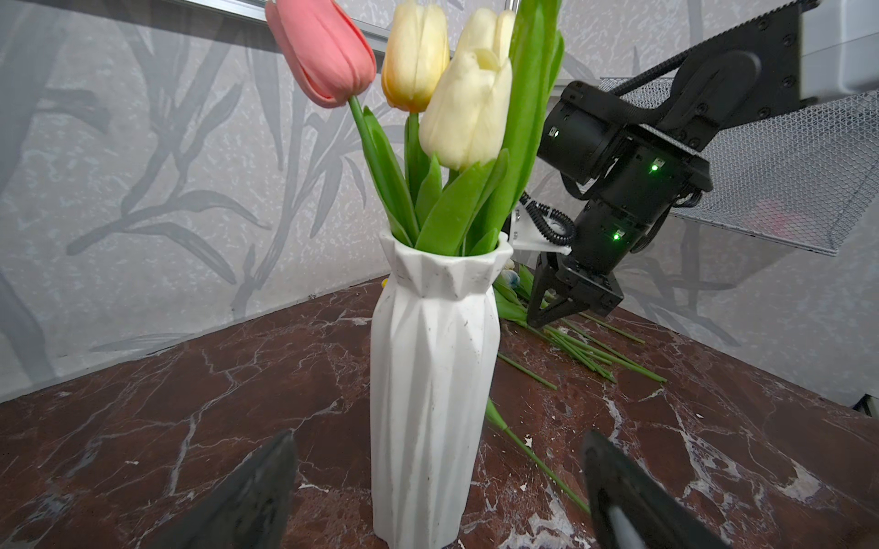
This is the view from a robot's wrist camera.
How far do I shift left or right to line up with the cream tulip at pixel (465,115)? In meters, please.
0.012 m to the right

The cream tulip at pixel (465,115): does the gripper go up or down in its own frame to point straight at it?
up

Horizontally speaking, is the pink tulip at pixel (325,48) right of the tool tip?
no

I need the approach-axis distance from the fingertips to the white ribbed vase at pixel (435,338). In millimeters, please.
60 mm

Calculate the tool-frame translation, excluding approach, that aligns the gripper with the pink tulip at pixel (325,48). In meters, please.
0.043 m to the left, then 0.108 m up

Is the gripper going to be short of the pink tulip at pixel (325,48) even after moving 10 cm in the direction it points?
no

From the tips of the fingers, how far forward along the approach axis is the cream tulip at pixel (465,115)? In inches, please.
2.7 in

